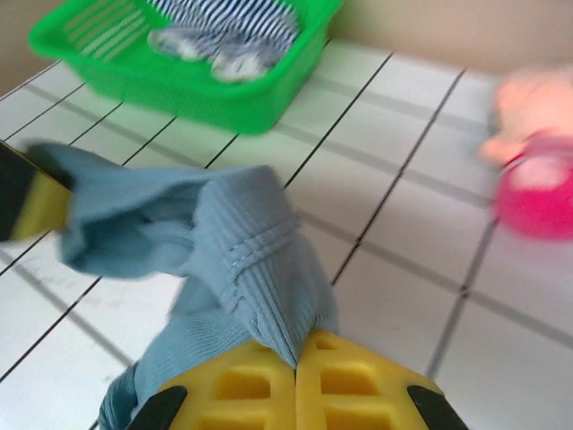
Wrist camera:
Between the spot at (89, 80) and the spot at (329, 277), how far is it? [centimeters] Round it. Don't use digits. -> forty-one centimetres
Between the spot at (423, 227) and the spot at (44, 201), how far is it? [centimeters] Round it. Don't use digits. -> thirty centimetres
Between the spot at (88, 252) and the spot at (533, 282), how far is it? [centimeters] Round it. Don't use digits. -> thirty-four centimetres
